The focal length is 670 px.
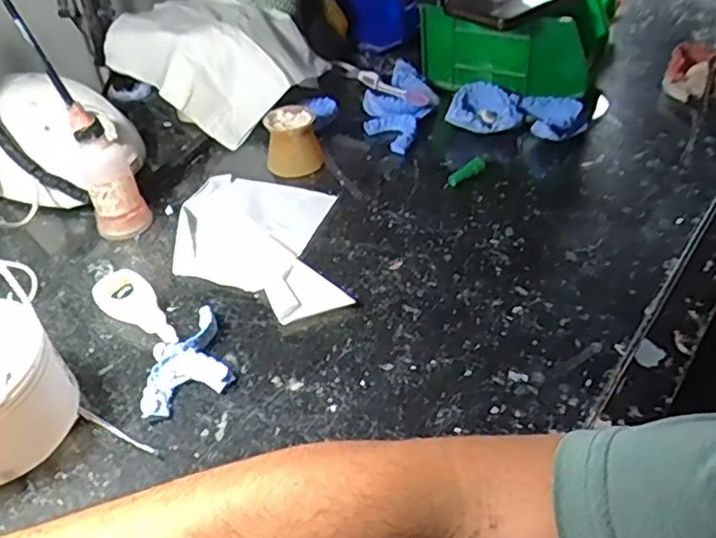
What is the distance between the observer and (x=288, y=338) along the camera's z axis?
1.471 ft

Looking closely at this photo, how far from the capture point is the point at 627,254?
485 millimetres

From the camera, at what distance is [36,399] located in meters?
0.364

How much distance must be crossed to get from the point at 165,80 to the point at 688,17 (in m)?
0.596

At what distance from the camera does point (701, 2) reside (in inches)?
31.14

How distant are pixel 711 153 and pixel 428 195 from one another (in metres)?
0.245

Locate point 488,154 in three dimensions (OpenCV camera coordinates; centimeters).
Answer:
(11.9, -10.5, 61.3)

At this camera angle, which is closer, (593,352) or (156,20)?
(593,352)

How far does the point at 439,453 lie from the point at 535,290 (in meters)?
0.213

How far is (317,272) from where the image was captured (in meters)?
0.488

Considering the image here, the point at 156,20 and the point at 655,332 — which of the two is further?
the point at 156,20

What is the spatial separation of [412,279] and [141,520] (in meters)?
0.257

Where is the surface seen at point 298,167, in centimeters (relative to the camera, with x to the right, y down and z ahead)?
(-5.3, -9.0, 59.4)

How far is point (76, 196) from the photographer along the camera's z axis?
0.558 meters

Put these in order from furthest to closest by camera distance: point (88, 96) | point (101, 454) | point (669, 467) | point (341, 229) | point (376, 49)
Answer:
point (376, 49) > point (88, 96) > point (341, 229) > point (101, 454) > point (669, 467)

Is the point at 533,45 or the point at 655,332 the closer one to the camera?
the point at 655,332

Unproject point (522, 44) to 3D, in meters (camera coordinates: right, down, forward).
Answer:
(0.153, -0.208, 0.620)

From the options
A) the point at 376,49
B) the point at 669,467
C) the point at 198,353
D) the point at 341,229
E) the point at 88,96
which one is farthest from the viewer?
the point at 376,49

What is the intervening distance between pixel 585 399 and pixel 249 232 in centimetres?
28.2

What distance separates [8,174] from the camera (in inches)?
22.93

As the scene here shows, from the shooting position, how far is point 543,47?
61.2 cm

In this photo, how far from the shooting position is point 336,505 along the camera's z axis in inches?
10.54

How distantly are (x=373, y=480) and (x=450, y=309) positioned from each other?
201 millimetres
